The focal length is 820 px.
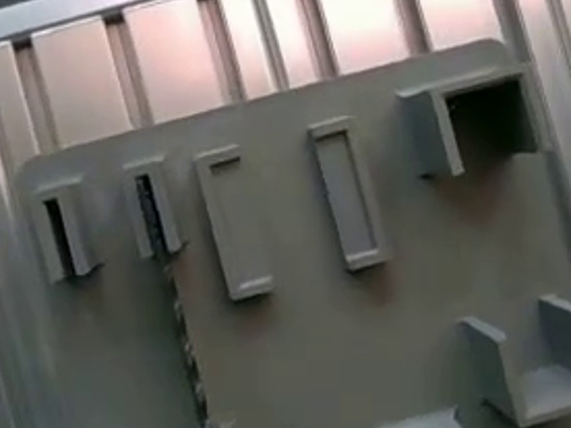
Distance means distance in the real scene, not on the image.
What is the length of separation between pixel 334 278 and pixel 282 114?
0.228ft

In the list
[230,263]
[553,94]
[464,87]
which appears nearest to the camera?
[464,87]

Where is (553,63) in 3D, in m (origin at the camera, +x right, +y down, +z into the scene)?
(0.111, -0.063, 0.348)

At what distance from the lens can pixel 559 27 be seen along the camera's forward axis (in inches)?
13.77

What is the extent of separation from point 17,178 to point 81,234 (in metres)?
0.042

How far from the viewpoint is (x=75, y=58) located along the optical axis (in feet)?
1.085

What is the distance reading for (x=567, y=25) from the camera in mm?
348

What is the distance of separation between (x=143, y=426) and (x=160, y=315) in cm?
4.6

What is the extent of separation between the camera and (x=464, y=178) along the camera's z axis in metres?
0.342

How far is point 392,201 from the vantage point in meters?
0.340

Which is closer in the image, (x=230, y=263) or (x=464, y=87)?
(x=464, y=87)

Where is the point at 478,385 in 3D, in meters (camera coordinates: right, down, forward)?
(0.077, 0.069, 0.348)

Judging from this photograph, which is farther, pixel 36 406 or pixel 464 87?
pixel 36 406

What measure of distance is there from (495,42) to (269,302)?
0.463 feet

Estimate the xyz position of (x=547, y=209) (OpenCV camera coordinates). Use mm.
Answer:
(106, -2, 346)

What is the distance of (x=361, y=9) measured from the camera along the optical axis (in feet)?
1.116

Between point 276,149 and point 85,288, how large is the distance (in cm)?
9.6

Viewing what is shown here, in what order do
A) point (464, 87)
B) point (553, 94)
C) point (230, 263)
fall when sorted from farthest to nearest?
point (553, 94), point (230, 263), point (464, 87)

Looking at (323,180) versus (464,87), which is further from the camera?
(323,180)

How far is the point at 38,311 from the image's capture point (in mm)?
335

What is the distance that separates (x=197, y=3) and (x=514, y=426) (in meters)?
0.218

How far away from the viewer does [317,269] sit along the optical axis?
1.110 ft

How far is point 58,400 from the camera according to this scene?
0.338m
